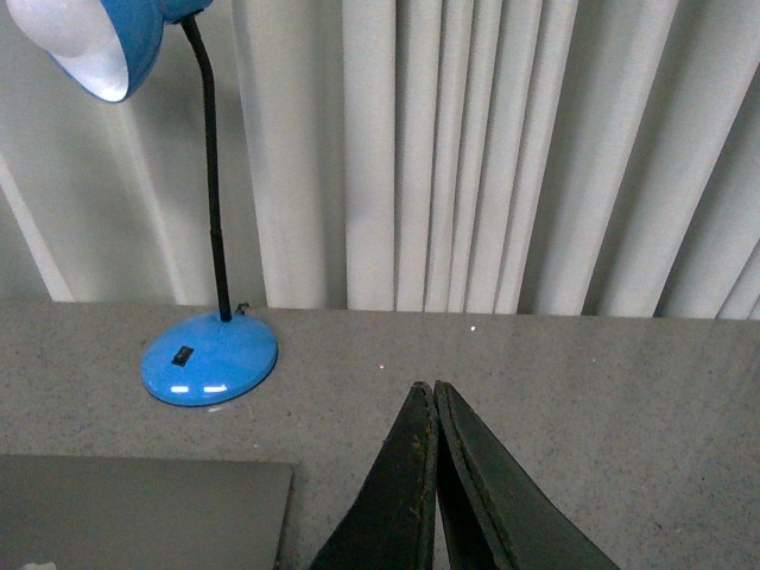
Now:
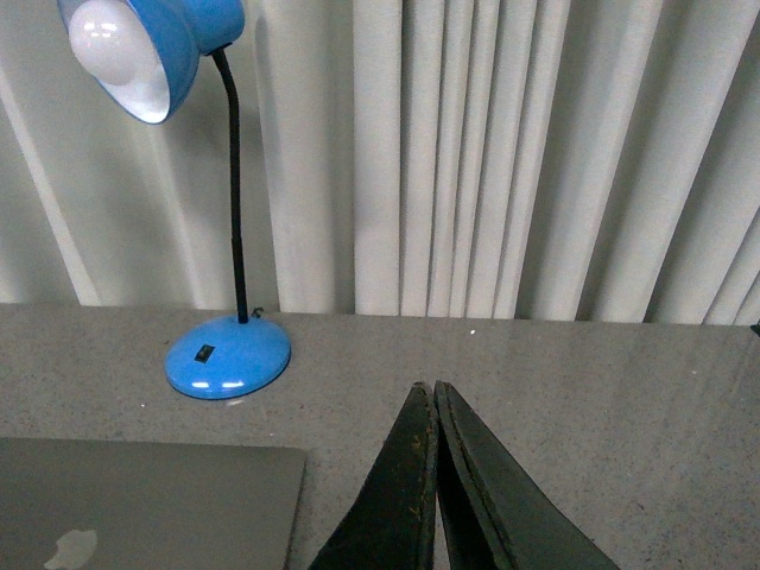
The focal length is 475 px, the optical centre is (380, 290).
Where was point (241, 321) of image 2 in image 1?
[224, 319]
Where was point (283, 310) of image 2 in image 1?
[270, 305]
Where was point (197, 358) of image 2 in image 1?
[175, 361]
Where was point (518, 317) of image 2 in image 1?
[521, 312]
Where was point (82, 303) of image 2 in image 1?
[53, 299]
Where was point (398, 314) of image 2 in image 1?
[393, 309]
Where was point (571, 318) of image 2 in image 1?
[577, 313]
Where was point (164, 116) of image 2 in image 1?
[124, 93]
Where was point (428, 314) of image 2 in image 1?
[425, 309]
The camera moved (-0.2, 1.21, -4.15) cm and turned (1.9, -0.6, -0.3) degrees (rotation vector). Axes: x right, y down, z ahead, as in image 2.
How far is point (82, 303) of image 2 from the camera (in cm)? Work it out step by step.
In image 1: (53, 299)
Lens distortion: small
Corrected for the turn = (53, 299) rotated by (-1.9, 0.6, 0.3) degrees = (60, 313)
Parallax in x = 60 - 82 = -22 px
Pixels from centre = 60 - 380 = -320 px
Depth = (focal length * move right - pixels from centre * move ahead) / parallax = (475 * (-0.2) - (-320) * (-4.15)) / (-22) = (-95 - 1328) / (-22) = -1423 / (-22) = 64.7 cm
